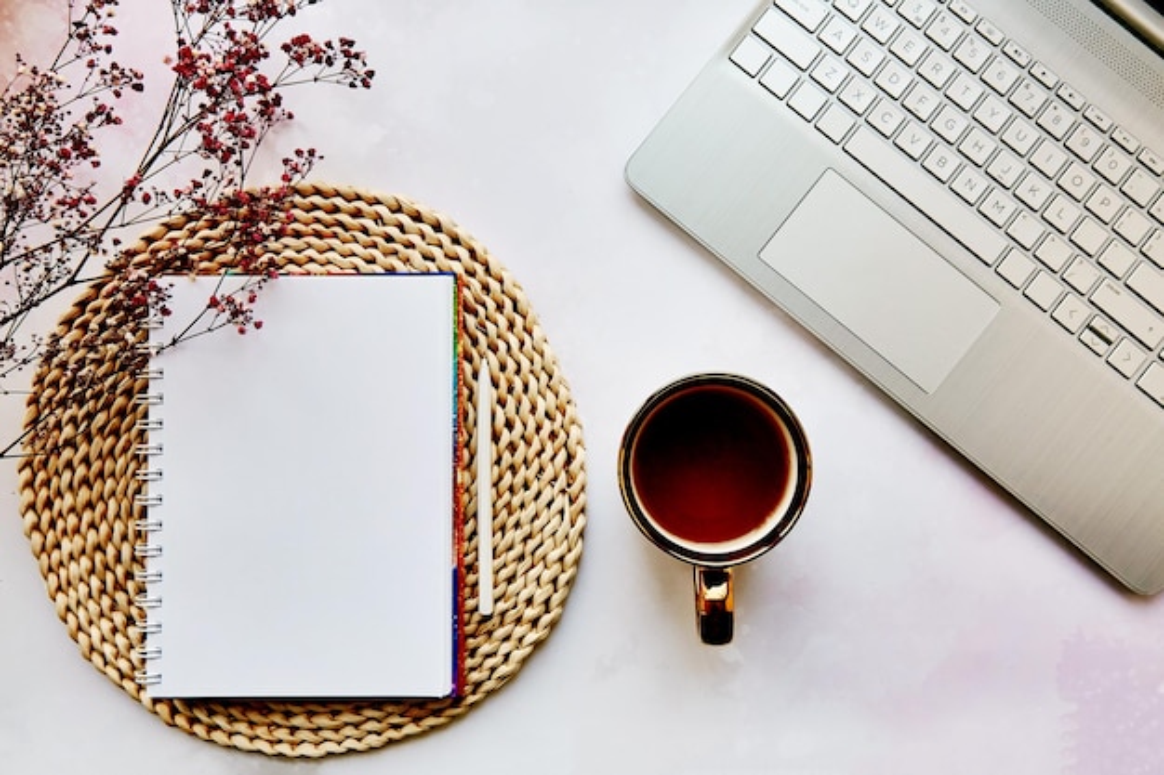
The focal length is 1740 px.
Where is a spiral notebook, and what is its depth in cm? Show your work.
Position in the image: (304, 491)
Endpoints: (281, 696), (330, 275)
Apparent span = √((330 - 281)² + (696 - 275)²) = 424 px
Physical span ≈ 21.5 cm
Depth = focal length · physical span / apparent span = 1740 · 21.5 / 424 = 88.2 cm
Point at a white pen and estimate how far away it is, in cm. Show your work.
Position in the image: (484, 489)
Endpoints: (484, 361), (484, 616)
Apparent span = 616 - 361 = 255 px
Physical span ≈ 13.0 cm
Depth = focal length · physical span / apparent span = 1740 · 13.0 / 255 = 88.7 cm
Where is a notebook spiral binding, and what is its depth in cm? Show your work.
Position in the image: (149, 515)
Endpoints: (145, 686), (149, 318)
Apparent span = √((149 - 145)² + (686 - 318)²) = 368 px
Physical span ≈ 18.7 cm
Depth = focal length · physical span / apparent span = 1740 · 18.7 / 368 = 88.4 cm
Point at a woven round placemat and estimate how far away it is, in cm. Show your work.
Position in the image: (521, 474)
Endpoints: (25, 525), (577, 430)
Apparent span = √((577 - 25)² + (525 - 430)²) = 560 px
Physical span ≈ 28.8 cm
Depth = focal length · physical span / apparent span = 1740 · 28.8 / 560 = 89.5 cm
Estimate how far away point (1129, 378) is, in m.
0.883
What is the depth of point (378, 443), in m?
0.886
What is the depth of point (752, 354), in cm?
91.4
